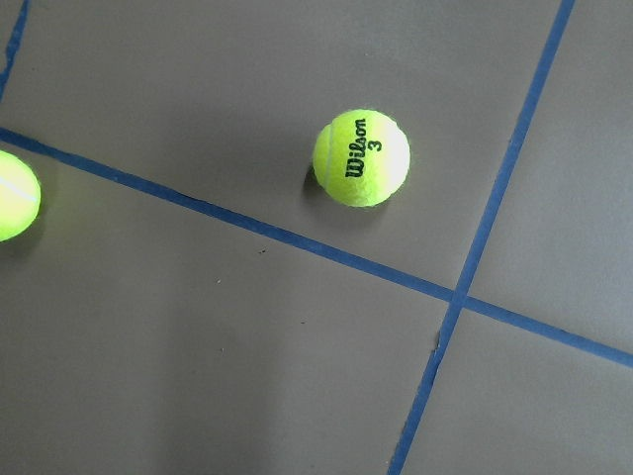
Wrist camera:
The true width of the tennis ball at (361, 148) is 2.6 inches.
